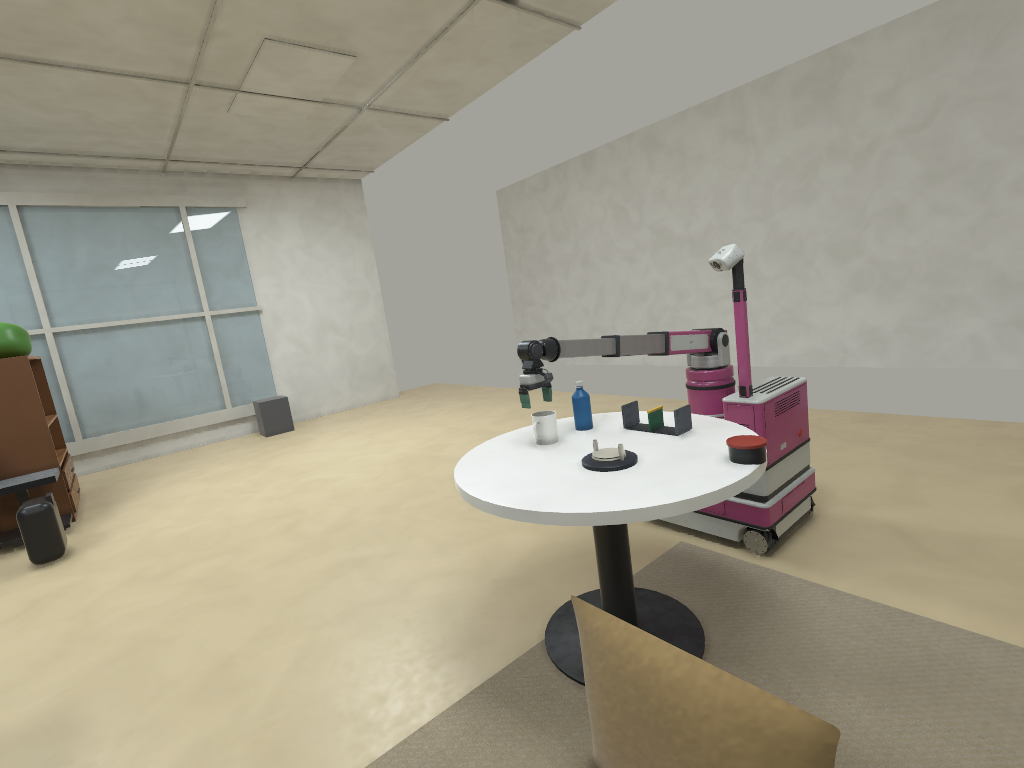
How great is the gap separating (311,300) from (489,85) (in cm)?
384.5

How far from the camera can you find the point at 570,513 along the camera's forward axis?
123.3cm

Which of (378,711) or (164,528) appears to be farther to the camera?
(164,528)

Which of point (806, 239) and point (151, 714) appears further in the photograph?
point (806, 239)

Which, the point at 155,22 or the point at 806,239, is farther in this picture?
the point at 806,239

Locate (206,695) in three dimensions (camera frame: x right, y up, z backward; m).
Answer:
(-1.102, -1.124, -1.812)

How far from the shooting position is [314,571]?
2.63m

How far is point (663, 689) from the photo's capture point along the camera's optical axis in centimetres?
101.9

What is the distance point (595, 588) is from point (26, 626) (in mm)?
2796

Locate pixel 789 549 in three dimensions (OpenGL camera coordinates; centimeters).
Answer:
(122.4, -73.0, -221.6)

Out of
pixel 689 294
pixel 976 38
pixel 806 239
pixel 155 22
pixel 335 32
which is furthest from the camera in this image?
pixel 689 294

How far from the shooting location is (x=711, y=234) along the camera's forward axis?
21.397 ft

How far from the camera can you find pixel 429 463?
424.7 cm

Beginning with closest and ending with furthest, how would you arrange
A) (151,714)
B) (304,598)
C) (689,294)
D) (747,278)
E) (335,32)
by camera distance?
(151,714)
(304,598)
(335,32)
(747,278)
(689,294)

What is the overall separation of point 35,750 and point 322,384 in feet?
19.21

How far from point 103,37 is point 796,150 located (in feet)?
20.71

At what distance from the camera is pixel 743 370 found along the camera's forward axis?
212.4cm

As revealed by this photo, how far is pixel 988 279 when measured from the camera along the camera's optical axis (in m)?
4.62

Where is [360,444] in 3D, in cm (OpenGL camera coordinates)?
(-158.6, -63.4, -526.0)

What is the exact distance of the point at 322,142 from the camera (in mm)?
5819

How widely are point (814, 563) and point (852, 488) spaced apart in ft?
2.85

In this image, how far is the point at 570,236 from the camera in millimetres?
8360

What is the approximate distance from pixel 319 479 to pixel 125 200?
4288 mm
